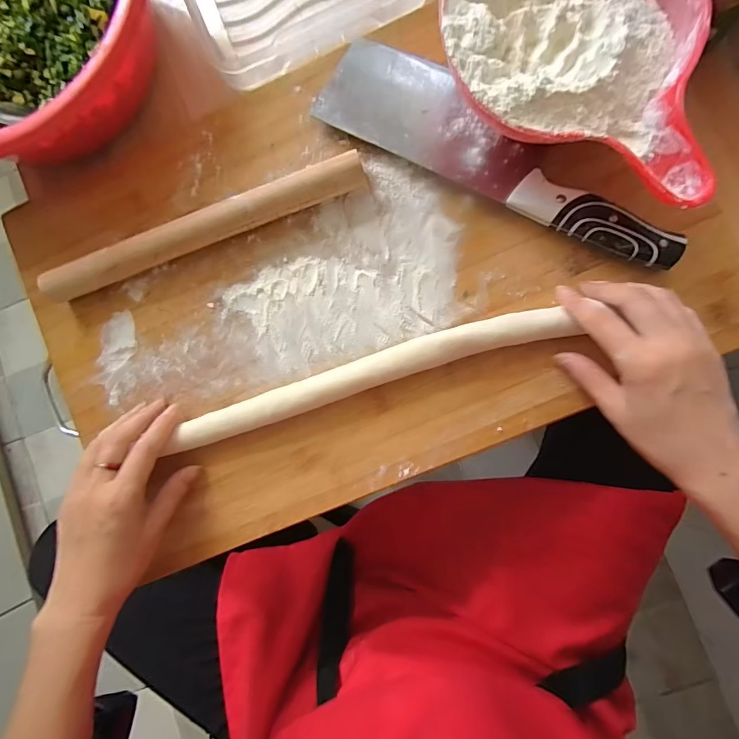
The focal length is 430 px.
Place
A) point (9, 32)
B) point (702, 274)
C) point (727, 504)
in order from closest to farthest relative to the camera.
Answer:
point (727, 504)
point (702, 274)
point (9, 32)

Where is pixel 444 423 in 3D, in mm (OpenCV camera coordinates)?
(58, 42, 331)

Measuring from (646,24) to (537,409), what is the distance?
27.1 centimetres

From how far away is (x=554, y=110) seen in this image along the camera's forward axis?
0.274 meters

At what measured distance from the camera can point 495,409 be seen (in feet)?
1.082

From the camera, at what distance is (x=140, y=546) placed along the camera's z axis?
309 millimetres

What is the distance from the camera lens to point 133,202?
0.373m

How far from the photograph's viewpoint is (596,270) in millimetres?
325

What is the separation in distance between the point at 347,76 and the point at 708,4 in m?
0.244

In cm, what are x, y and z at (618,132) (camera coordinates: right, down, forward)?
(16.5, -15.7, 28.5)

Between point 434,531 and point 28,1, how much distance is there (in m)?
0.637

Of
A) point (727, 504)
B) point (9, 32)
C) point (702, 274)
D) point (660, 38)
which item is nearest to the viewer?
point (727, 504)

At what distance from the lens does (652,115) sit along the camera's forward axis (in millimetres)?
283

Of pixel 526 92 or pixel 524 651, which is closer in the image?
pixel 526 92

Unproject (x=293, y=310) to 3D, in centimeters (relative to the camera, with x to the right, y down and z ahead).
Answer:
(-6.2, -4.8, 34.6)

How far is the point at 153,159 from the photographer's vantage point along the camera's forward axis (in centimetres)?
37.8

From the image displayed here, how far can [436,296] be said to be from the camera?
33.5 centimetres

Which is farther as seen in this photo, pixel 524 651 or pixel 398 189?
pixel 524 651

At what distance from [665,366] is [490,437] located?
0.406 ft

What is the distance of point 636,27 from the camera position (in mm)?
287

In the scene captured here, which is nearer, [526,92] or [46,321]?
[526,92]

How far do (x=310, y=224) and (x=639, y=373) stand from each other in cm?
26.1

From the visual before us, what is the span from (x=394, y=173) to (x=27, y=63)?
12.75 inches
